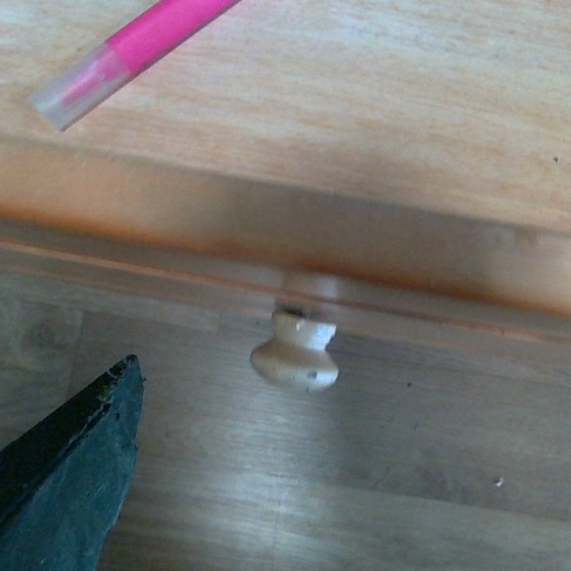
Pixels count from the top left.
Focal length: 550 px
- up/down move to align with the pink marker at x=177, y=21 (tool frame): 4.1 centimetres up
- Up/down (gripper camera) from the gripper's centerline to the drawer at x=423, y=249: up
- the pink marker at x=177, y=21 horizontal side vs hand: left
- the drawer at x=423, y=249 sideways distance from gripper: 1.0 centimetres right
